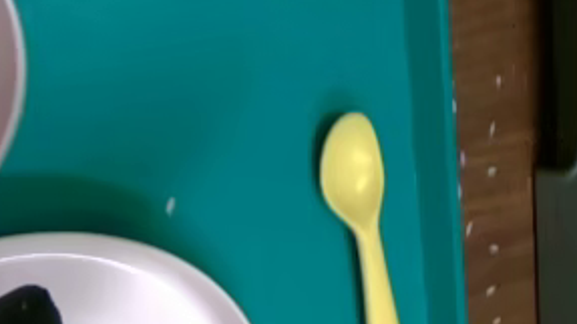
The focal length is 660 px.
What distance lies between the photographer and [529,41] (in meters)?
0.345

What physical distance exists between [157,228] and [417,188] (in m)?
0.129

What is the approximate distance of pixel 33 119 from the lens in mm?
247

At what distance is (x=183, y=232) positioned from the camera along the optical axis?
28.1cm

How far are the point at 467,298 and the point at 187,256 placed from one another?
16.6 centimetres

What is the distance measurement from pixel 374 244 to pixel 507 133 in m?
0.105

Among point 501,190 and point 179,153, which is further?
point 501,190

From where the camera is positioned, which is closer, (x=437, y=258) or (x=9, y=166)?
(x=9, y=166)

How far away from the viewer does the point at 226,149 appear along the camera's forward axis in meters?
0.281

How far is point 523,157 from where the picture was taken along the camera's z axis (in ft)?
1.186

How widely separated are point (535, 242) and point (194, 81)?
0.762ft

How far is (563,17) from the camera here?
1.094ft

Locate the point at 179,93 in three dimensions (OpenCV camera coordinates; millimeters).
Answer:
(-42, -28, 266)

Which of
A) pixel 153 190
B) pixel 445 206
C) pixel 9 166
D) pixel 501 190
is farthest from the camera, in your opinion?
pixel 501 190

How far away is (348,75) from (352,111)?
0.057 feet

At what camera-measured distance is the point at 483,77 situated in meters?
0.337

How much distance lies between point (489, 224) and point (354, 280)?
0.090 meters

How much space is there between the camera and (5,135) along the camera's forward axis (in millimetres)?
199

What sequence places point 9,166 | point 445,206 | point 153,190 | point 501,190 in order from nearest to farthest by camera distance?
point 9,166, point 153,190, point 445,206, point 501,190

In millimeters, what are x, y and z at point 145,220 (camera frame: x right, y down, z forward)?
(-56, 22, 273)

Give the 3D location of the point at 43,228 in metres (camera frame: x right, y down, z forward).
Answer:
(-0.089, 0.024, 0.257)

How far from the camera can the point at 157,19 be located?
0.839 ft

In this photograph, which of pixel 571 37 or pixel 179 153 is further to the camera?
pixel 571 37
